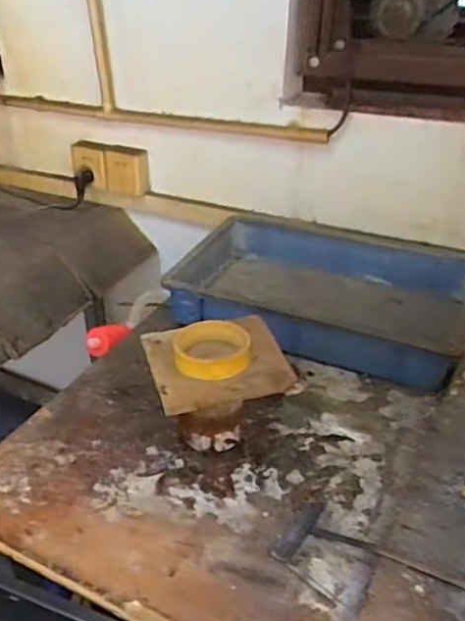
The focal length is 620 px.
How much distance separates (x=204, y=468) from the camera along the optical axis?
715mm

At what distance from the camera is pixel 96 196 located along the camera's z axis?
134.2cm

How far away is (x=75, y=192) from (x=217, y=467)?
841mm

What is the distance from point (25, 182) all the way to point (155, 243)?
381 mm

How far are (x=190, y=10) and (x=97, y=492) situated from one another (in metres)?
0.87

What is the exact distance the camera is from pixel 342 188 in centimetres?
116.7

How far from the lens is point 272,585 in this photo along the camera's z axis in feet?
1.92

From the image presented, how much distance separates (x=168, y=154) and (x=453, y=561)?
0.96 m

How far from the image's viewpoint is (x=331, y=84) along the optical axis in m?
1.10

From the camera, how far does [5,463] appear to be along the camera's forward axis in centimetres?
71.1

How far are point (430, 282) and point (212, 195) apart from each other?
464mm

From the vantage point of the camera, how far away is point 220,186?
4.208 ft

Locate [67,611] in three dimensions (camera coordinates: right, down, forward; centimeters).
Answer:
(-15.8, 29.0, 54.9)

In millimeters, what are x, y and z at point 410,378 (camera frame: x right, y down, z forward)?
(231, 92, 837)

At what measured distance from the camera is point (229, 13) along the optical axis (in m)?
1.12

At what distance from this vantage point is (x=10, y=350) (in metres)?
1.03

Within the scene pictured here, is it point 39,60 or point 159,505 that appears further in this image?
point 39,60

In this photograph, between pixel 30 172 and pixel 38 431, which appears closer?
pixel 38 431

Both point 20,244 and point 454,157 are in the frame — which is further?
point 20,244

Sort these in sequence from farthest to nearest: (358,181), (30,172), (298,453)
(30,172) → (358,181) → (298,453)

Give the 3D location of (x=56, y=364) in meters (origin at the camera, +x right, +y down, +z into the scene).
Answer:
(-0.504, 0.155, 1.709)

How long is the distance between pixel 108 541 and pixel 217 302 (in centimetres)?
40.1

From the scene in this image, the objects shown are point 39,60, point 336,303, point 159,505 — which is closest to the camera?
point 159,505
